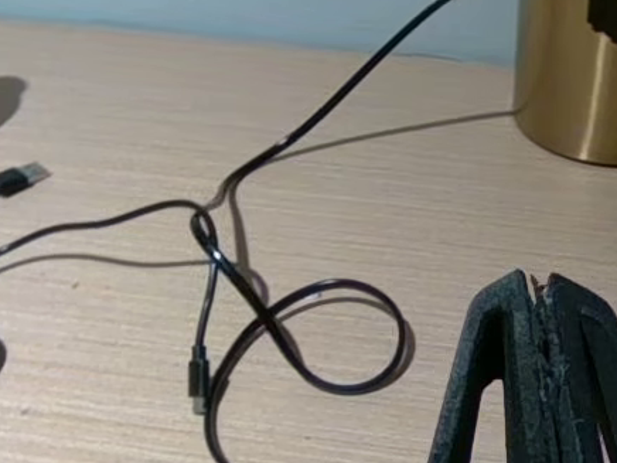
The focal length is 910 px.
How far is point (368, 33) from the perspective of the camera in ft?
2.030

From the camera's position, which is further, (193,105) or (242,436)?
(193,105)

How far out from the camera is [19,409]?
0.385 metres

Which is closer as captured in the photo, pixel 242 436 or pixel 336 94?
pixel 242 436

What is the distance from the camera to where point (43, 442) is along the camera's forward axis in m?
0.369

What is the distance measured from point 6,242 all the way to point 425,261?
20.6 cm

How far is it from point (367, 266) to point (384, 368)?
2.73 inches

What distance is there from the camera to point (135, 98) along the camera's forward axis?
23.07 inches

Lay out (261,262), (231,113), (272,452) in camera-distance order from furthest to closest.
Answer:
(231,113) > (261,262) > (272,452)

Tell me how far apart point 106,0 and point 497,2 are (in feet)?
0.868

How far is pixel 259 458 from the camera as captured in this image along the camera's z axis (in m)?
0.352

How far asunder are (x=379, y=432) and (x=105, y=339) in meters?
0.133

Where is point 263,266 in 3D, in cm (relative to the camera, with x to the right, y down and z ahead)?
(-2.0, 1.8, 44.8)

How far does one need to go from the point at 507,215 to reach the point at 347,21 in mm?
213

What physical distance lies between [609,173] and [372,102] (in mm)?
153

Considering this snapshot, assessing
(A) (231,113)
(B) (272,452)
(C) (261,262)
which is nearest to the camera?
(B) (272,452)

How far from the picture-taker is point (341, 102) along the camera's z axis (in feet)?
1.865

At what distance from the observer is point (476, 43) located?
1.962ft

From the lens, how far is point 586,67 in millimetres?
472

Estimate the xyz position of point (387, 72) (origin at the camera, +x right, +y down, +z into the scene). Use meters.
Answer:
(0.052, -0.100, 0.595)

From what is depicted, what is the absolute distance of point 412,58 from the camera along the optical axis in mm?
607

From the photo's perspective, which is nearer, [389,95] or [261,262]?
[261,262]

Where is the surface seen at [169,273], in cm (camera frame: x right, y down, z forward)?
(-6.4, 2.1, 44.9)
